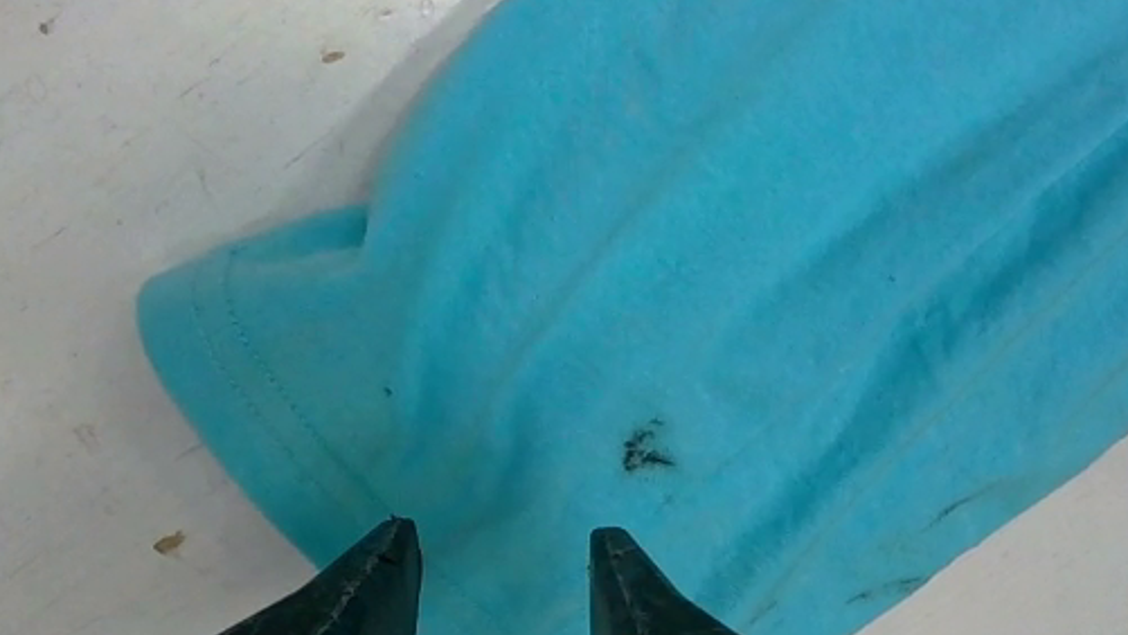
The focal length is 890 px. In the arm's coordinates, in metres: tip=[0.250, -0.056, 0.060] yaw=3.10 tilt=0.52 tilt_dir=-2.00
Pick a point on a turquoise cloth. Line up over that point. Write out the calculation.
Turquoise cloth: pixel (798, 235)
Where the gripper would land: (472, 466)
Gap right in the image ~ 0.066 m
Gap up in the image ~ 0.044 m
Image right, in the arm's axes = (cos(yaw), sin(yaw)) = (cos(3.10), sin(3.10)) = (-0.999, 0.042)
Image up, in the arm's axes = (-sin(yaw), cos(yaw)) = (-0.042, -0.999)
Move = gap right * image right + gap up * image up = 0.066 * (-0.999, 0.042) + 0.044 * (-0.042, -0.999) = (-0.068, -0.041) m
New position = tip + move = (0.250, -0.056) + (-0.068, -0.041) = (0.182, -0.097) m
Length of the move = sqrt((-0.068)**2 + (-0.041)**2) = 0.079 m
Already lined up (within 0.02 m)? 0.079 >= 0.02, so no
